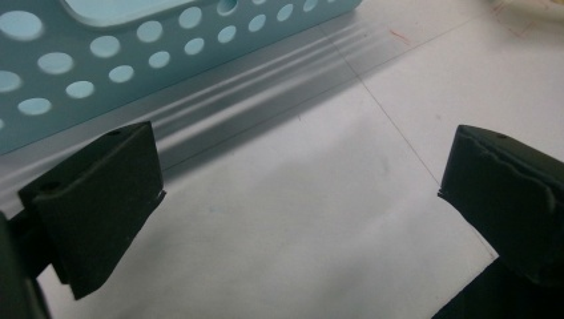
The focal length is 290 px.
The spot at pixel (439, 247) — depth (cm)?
12.8

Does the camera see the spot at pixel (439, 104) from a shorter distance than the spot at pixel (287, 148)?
No.

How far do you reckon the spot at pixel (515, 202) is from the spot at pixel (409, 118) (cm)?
9.2

